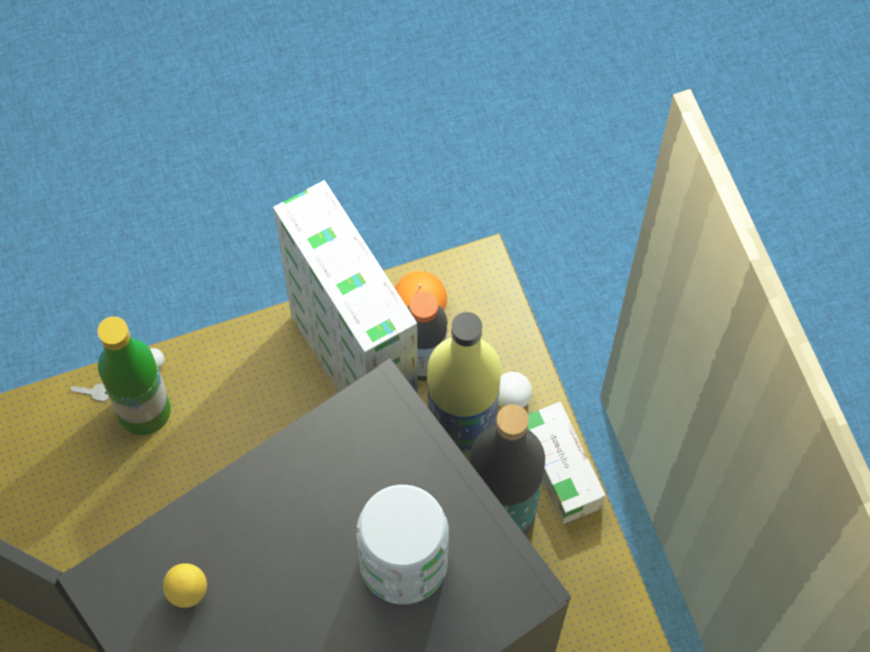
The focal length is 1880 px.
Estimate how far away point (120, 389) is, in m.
1.966
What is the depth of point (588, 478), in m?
2.032
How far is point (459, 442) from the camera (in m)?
2.022
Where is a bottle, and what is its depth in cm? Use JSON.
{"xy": [511, 464], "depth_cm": 184.5}
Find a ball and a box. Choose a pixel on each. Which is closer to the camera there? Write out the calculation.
Ball: at (514, 390), depth ≈ 207.3 cm
Box: at (341, 291), depth ≈ 185.8 cm
Depths: 185.8 < 207.3
Answer: box
